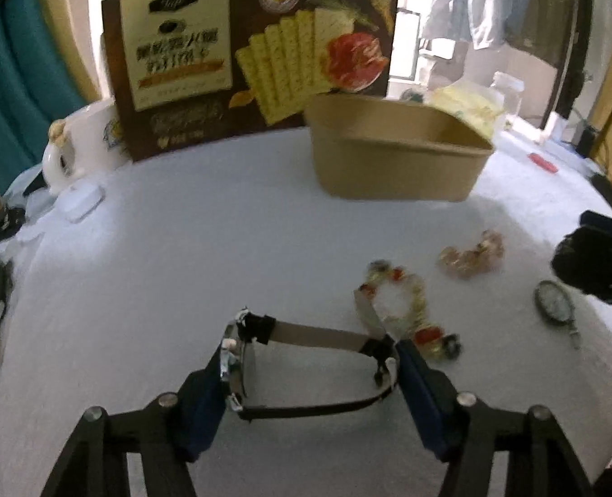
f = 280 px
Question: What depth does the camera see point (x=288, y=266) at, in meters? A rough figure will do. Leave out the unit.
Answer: 0.17

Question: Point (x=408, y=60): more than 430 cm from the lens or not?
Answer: nope

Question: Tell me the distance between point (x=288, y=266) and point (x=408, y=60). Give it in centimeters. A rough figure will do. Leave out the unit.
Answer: 241

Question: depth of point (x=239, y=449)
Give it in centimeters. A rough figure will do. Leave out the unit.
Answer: 9

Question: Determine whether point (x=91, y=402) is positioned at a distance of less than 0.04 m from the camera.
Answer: nope

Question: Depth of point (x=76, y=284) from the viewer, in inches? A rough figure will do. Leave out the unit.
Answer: 6

